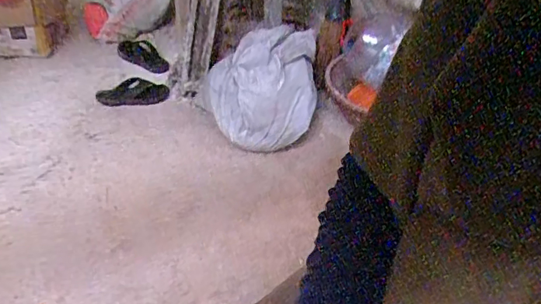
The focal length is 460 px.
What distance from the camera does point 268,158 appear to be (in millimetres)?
1526

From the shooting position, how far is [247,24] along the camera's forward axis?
89.44 inches

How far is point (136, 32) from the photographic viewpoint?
2040 mm

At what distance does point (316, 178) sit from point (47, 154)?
87.5cm

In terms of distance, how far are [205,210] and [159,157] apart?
0.27 metres

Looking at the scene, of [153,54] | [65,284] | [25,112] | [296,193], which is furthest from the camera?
[153,54]

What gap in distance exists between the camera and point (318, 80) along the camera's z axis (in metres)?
1.70

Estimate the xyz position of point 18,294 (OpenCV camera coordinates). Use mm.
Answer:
(-627, 354, 1153)

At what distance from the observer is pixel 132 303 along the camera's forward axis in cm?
114.2

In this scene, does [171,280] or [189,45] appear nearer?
[171,280]

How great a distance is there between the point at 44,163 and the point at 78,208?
23.0 centimetres

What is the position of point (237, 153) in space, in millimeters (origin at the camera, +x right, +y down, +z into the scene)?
(-107, 4, 1515)

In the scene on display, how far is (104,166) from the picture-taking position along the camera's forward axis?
146.9cm

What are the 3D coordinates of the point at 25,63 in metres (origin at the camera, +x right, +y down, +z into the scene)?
(-1.102, -0.397, 2.092)

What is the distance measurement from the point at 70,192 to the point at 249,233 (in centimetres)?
56.3

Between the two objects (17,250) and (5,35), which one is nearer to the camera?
(17,250)

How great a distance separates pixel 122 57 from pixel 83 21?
18.90 inches

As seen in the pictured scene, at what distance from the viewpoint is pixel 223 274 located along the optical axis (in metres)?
1.23

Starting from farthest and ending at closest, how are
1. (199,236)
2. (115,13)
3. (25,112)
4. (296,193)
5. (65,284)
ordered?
1. (115,13)
2. (25,112)
3. (296,193)
4. (199,236)
5. (65,284)

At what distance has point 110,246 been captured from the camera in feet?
4.11

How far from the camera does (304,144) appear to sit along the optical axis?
1594 mm

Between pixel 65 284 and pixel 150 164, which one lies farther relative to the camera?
pixel 150 164

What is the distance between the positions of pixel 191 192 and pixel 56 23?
3.844ft
